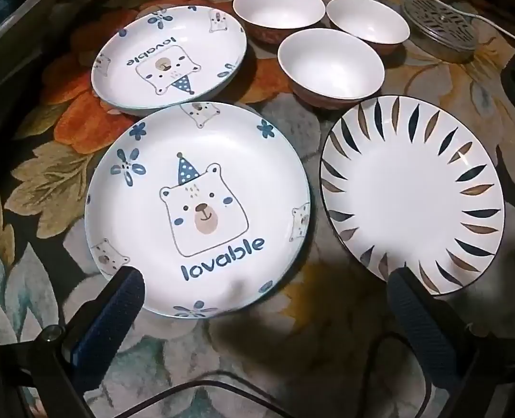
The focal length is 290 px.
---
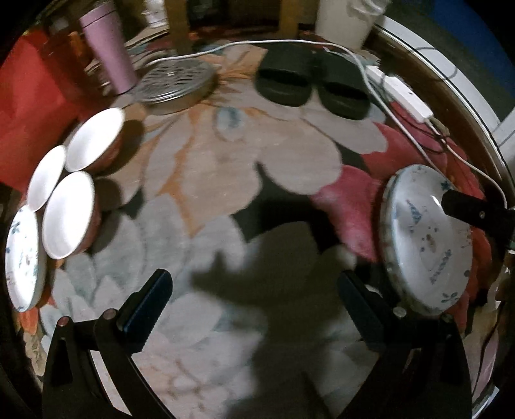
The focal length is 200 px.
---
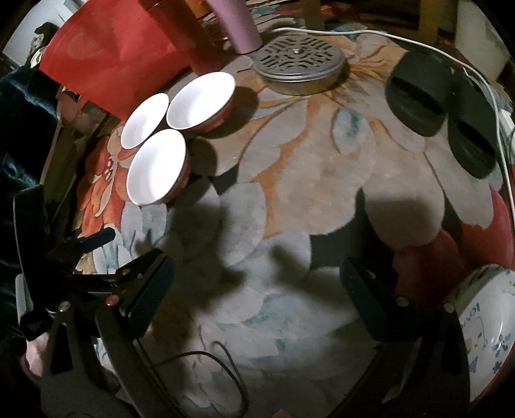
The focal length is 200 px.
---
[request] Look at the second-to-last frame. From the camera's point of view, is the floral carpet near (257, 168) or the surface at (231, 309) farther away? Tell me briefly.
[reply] That's the floral carpet near (257, 168).
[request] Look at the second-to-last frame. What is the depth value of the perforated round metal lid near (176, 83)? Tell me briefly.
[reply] It's roughly 23.6 centimetres from the lens.
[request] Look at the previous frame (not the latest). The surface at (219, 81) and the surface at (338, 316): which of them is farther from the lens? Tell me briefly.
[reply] The surface at (219, 81) is further away.
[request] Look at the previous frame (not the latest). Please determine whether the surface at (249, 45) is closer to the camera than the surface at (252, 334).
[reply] No
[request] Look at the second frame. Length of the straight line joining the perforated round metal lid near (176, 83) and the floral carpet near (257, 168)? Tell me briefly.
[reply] roughly 19.0 centimetres
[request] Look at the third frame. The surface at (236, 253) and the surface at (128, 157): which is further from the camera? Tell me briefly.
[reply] The surface at (128, 157), by depth.
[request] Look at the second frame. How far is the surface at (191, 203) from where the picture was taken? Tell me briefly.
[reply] That's 21.1 centimetres.
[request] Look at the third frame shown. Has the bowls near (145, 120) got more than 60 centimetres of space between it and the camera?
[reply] No
